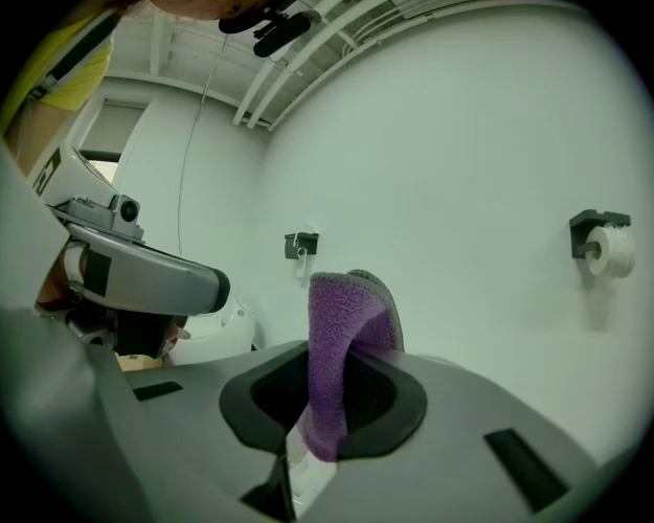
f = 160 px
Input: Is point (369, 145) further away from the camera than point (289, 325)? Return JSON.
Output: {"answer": false}
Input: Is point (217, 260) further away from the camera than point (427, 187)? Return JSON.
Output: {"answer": true}
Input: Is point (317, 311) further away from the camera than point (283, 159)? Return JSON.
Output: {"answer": false}
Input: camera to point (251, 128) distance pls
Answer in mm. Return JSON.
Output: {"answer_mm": 1438}
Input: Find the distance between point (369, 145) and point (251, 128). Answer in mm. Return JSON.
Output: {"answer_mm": 1727}
